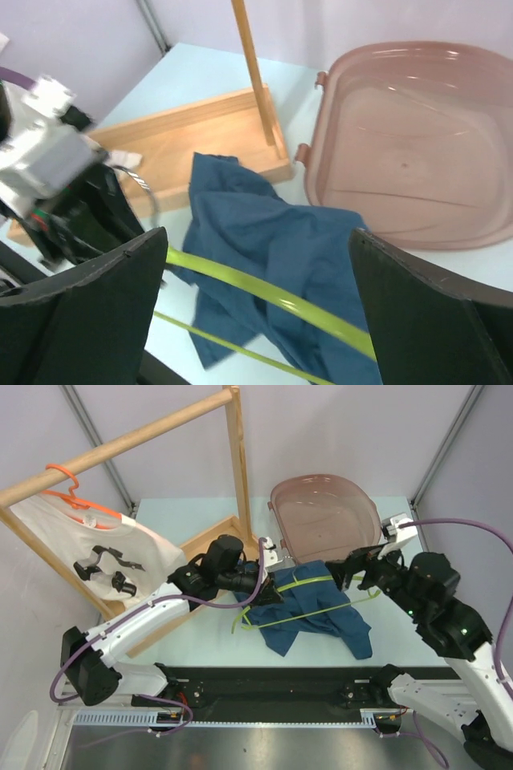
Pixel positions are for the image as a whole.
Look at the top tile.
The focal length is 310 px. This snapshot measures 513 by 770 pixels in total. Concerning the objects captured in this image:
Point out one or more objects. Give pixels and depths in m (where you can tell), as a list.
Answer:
- t-shirt [264, 232]: 0.461 m
- hanger [264, 293]

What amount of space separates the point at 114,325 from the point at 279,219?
0.362 m

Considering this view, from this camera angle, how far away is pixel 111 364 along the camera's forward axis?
9.4cm

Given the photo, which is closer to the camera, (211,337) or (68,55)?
(211,337)

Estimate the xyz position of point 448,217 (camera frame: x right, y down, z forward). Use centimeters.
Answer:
(31.0, 3.7, 51.1)

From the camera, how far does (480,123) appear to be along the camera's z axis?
1.920 ft

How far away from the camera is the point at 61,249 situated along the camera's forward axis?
0.244 metres

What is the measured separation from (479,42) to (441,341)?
665 mm

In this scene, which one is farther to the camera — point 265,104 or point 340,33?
point 340,33

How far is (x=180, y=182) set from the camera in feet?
2.144

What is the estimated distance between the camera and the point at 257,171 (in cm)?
57.5

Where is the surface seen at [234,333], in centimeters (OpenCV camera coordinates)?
(-3.9, 21.3, 48.1)

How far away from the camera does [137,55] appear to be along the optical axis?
919 millimetres

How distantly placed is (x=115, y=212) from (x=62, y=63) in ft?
2.278

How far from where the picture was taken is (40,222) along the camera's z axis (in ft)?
0.716

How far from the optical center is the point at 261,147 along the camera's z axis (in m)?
0.662

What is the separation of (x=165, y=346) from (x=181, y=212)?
0.242 m
